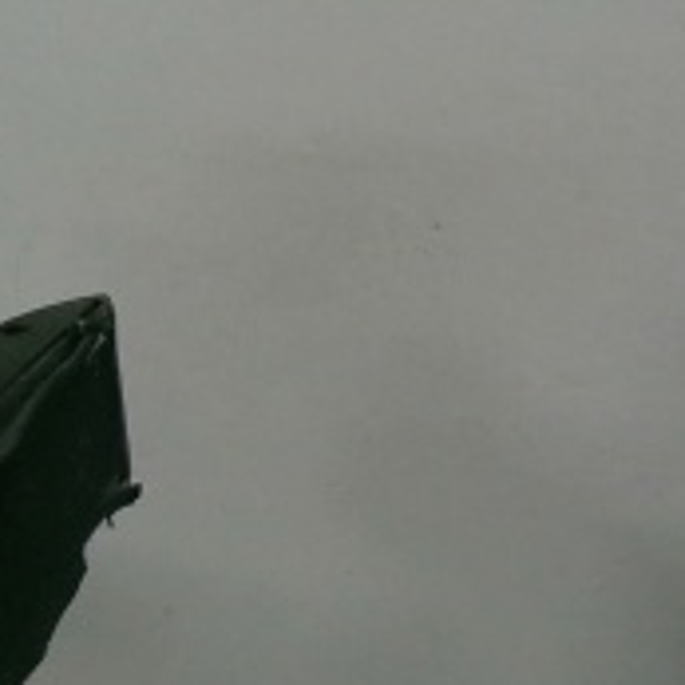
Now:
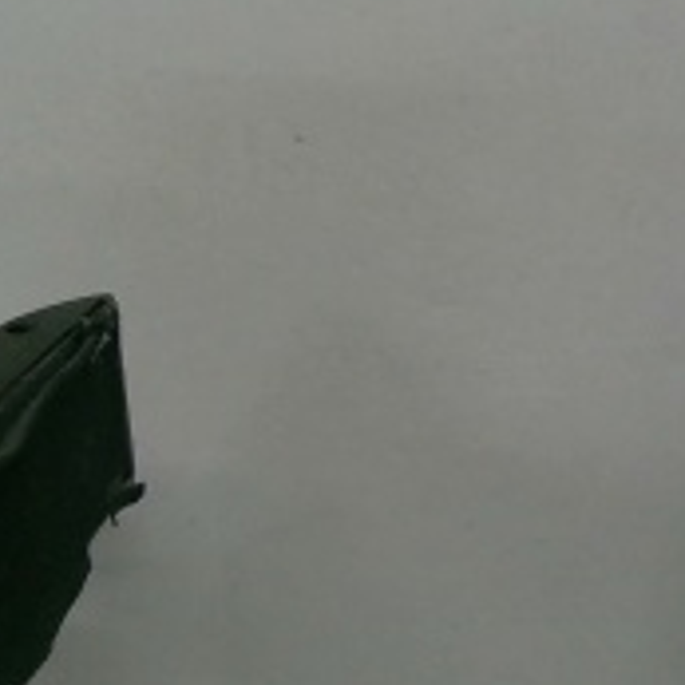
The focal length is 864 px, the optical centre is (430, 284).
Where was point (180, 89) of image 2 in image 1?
[328, 174]
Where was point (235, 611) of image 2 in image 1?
[386, 655]
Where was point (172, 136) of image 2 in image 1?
[321, 218]
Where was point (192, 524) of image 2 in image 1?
[346, 573]
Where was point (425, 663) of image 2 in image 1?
out of view
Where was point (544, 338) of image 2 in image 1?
[661, 419]
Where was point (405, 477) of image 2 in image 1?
[537, 540]
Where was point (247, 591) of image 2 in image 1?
[396, 637]
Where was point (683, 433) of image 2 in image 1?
out of view
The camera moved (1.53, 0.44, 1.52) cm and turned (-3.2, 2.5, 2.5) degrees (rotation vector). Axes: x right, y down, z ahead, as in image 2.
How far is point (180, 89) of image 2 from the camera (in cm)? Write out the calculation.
Match in image 1: (328, 174)
Lens distortion: small
Without the rotation = (328, 174) rotated by (3.2, -2.5, -2.5) degrees = (283, 129)
Shift in x = 283 - 180 = 103 px
Pixels from centre = 283 - 430 = -147 px
Depth = (focal length * move right - pixels from centre * move ahead) / shift = (864 * 1.53 - (-147) * 1.52) / 103 = (1321.92 - (-223.44)) / 103 = 1545.36 / 103 = 15.0 cm
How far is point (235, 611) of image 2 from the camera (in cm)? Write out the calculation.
Match in image 1: (386, 655)
Lens distortion: small
Without the rotation = (386, 655) rotated by (3.2, -2.5, -2.5) degrees = (364, 602)
Shift in x = 364 - 235 = 129 px
Pixels from centre = 364 - 430 = -66 px
Depth = (focal length * move right - pixels from centre * move ahead) / shift = (864 * 1.53 - (-66) * 1.52) / 129 = (1321.92 - (-100.32)) / 129 = 1422.24 / 129 = 11.0 cm
